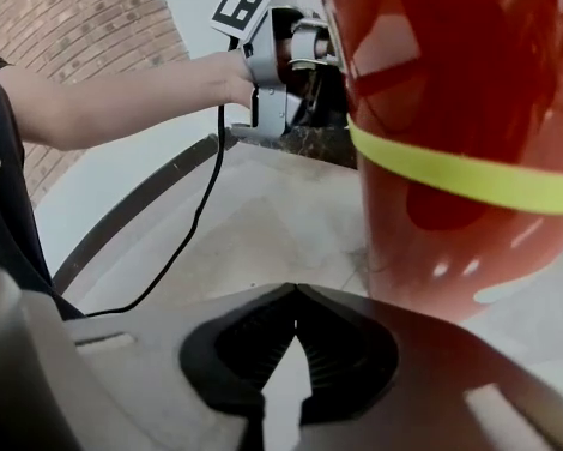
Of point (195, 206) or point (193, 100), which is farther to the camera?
point (195, 206)

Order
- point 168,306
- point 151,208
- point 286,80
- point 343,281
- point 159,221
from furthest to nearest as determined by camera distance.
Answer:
point 151,208, point 159,221, point 168,306, point 343,281, point 286,80

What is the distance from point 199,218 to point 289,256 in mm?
296

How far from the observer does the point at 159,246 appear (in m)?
0.461

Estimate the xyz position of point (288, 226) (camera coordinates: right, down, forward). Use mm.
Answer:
(12, 1, 327)

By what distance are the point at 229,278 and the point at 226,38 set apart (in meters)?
0.593

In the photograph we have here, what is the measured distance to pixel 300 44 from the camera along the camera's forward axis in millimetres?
97

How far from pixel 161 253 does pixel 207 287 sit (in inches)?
8.79

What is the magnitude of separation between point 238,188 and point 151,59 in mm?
693

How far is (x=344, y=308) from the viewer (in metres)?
0.079

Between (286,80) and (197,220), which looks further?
(197,220)

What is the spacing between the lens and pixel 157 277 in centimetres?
38.2

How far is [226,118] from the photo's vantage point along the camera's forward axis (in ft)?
2.200

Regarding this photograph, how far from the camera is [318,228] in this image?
29.8cm

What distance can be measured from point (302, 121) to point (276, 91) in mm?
43

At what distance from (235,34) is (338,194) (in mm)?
287

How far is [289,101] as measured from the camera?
13.6 centimetres

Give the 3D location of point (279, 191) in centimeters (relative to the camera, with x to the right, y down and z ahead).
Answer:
(-0.5, -7.6, 40.1)

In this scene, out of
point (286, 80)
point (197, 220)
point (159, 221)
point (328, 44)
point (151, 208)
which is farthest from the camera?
point (151, 208)

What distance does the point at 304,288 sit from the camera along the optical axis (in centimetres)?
10.5

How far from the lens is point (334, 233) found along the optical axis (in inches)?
10.97

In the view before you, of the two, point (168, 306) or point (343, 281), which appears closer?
point (343, 281)

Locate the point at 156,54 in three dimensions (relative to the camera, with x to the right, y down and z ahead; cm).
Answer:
(-53.6, -65.9, 46.3)
